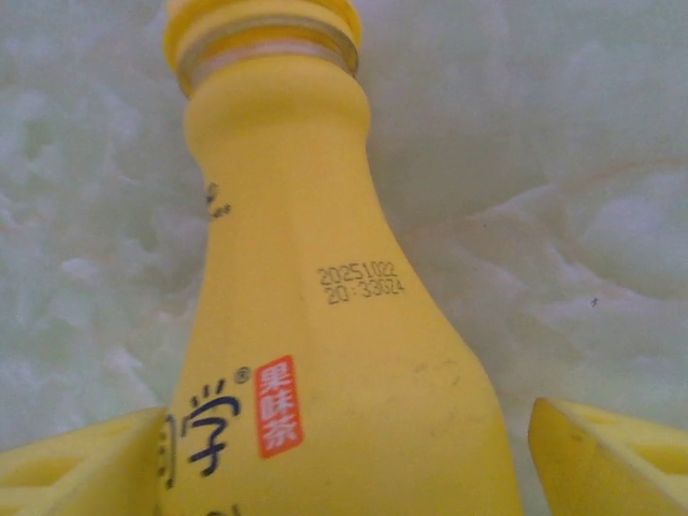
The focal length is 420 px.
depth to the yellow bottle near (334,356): 6.3 centimeters
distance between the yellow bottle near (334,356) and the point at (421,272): 5.8 centimeters
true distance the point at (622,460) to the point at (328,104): 7.7 centimeters
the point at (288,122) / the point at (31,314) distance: 12.4 centimeters
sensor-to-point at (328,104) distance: 8.1 centimeters
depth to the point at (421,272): 11.6 centimeters
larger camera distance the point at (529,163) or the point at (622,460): the point at (529,163)
